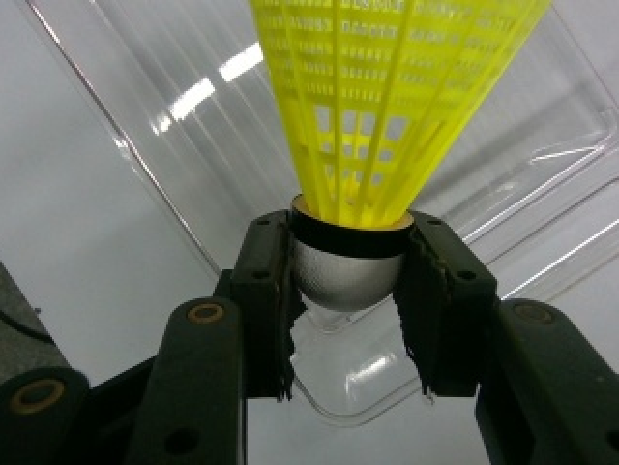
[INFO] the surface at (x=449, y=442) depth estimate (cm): 18
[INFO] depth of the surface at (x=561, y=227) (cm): 18
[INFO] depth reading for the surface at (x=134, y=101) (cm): 17
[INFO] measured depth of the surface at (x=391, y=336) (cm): 18
